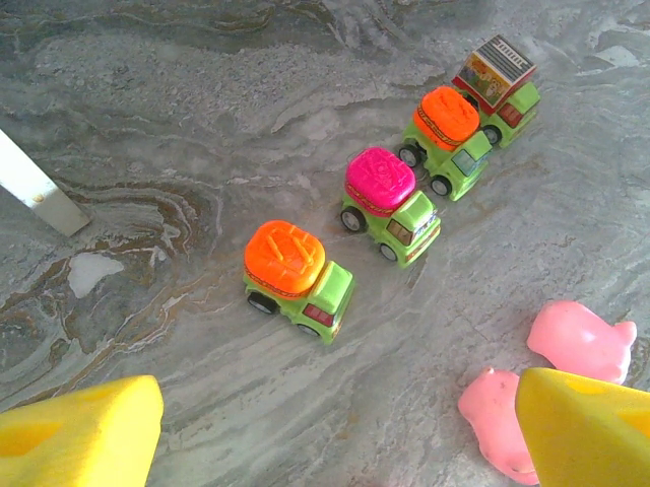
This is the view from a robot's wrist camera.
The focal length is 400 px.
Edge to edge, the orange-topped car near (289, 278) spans 0.046m.
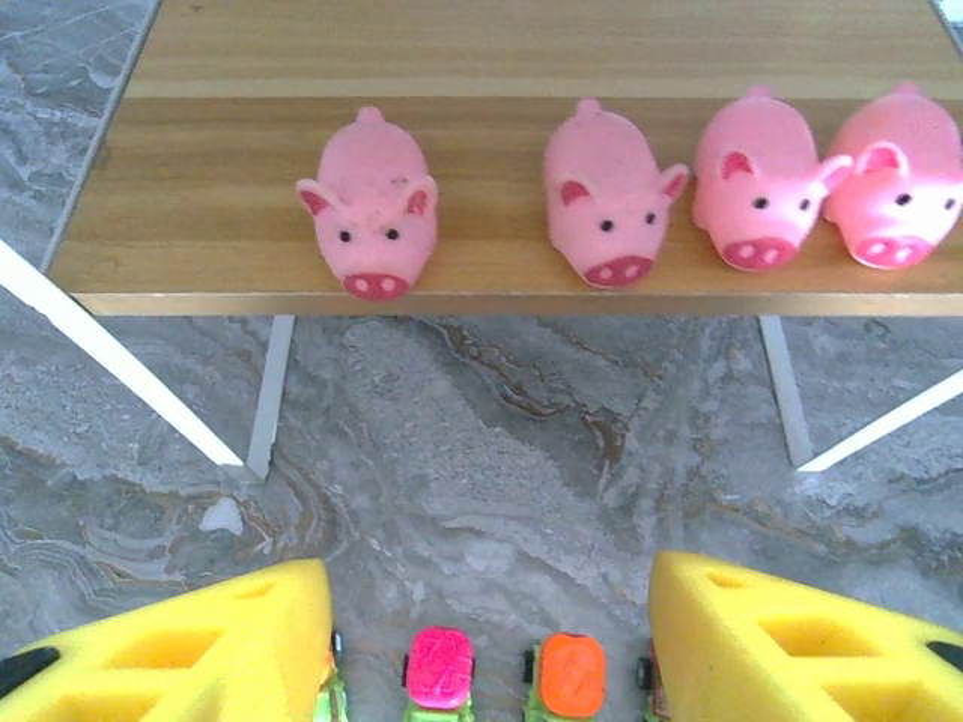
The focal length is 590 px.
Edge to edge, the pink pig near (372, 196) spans 0.038m.
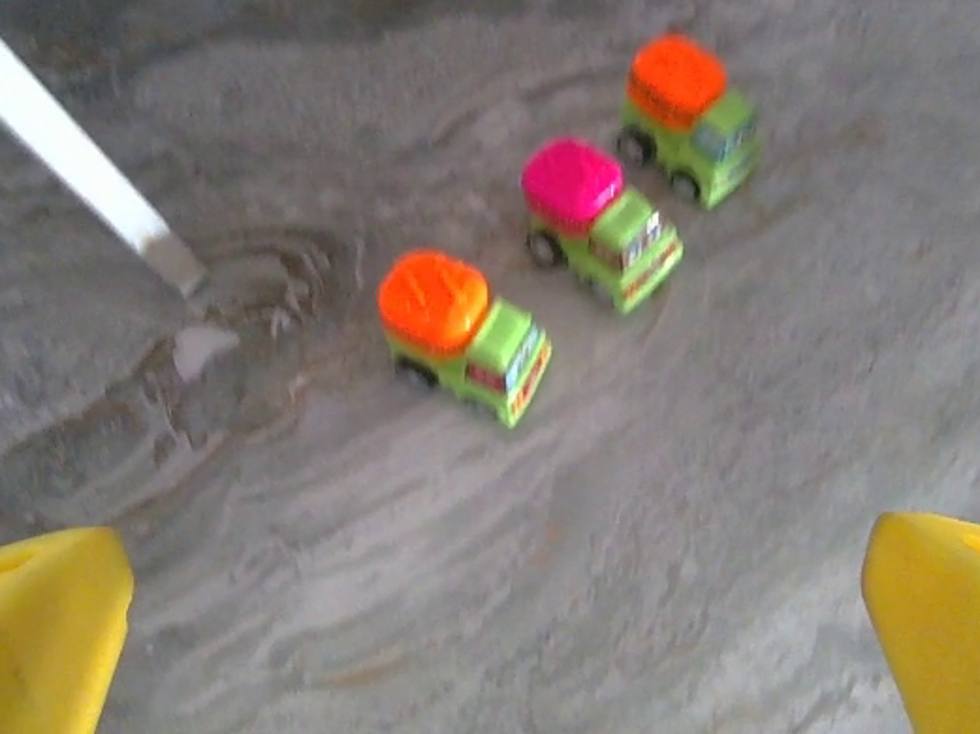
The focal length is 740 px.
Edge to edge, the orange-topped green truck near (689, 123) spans 0.052m.
